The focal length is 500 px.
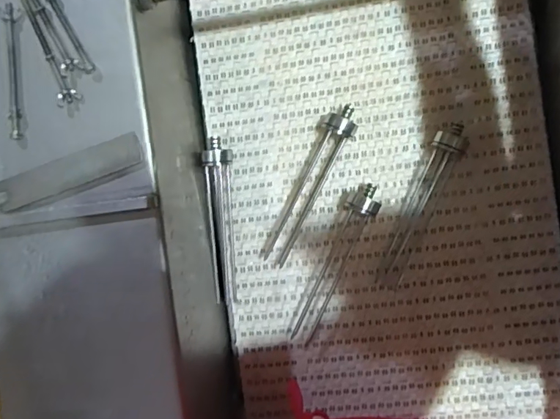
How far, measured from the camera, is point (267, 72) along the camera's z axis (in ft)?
1.957

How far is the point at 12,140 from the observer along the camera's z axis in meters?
0.469

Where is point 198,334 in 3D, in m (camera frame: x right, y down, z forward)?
(-0.086, 0.131, 0.524)

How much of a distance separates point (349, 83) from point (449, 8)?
13.7 cm

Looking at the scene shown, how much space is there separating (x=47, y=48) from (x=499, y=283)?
1.732 feet

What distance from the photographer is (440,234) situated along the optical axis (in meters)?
0.571

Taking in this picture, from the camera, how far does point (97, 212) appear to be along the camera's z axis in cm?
46.3

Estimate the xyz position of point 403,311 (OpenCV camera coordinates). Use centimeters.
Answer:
(14.4, 11.9, 57.9)

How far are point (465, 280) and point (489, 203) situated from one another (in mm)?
92

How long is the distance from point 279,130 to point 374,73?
12.9 cm

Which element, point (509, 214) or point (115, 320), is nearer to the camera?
point (115, 320)

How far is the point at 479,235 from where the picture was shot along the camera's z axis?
1.857 feet

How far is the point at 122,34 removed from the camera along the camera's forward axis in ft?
1.485

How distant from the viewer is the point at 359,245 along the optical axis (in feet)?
1.918

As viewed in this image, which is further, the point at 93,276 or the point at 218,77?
the point at 218,77

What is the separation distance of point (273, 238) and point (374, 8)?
0.962ft

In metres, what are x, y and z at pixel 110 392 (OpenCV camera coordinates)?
(-0.159, 0.171, 0.467)

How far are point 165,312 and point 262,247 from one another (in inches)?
6.80

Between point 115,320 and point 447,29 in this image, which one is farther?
point 447,29

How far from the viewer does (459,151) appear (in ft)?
1.750

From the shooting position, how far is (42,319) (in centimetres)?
46.8
